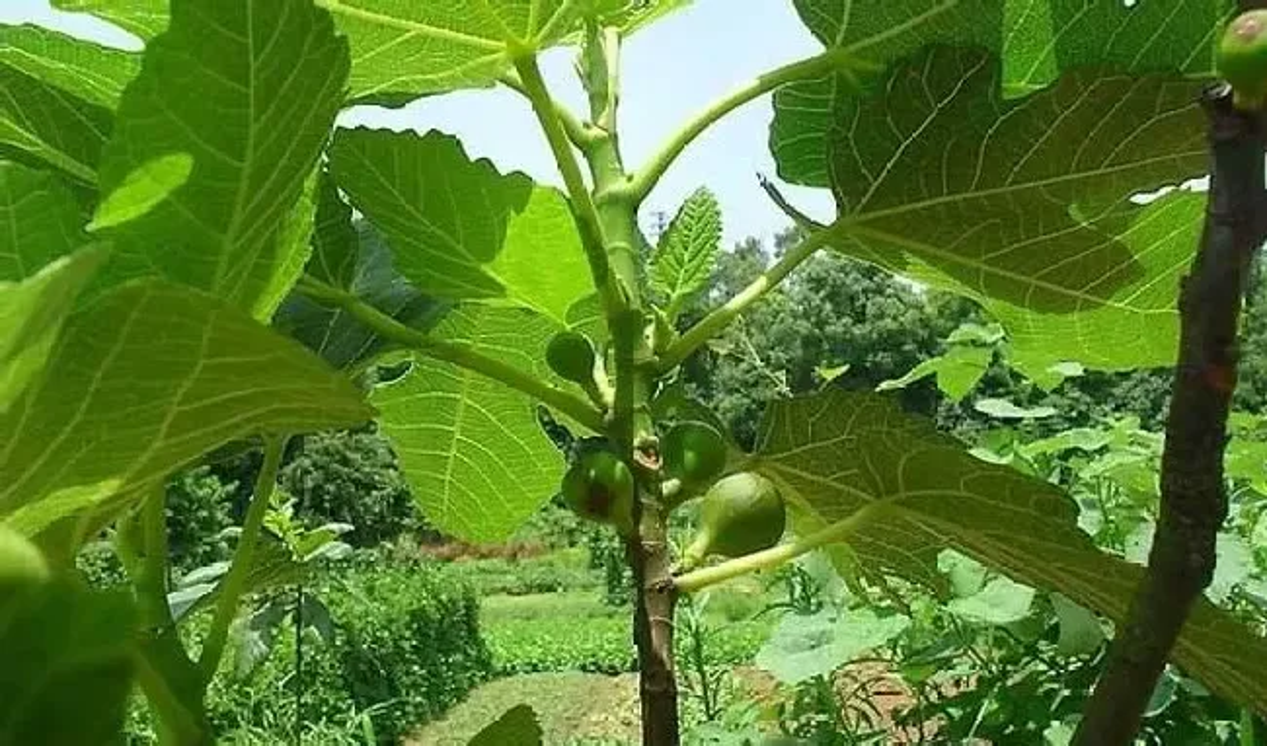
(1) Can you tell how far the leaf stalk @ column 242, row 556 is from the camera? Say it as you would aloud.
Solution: Seventy-eight centimetres.
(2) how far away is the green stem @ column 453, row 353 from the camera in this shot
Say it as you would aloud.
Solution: Eighty-three centimetres.
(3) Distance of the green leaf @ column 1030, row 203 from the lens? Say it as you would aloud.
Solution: Eighty-seven centimetres.
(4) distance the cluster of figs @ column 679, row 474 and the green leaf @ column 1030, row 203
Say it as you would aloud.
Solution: Fifteen centimetres.
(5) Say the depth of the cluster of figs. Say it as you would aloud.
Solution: Eighty-two centimetres.
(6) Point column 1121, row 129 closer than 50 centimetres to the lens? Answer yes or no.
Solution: No.
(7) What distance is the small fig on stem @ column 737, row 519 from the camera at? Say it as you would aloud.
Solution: Eighty-two centimetres.
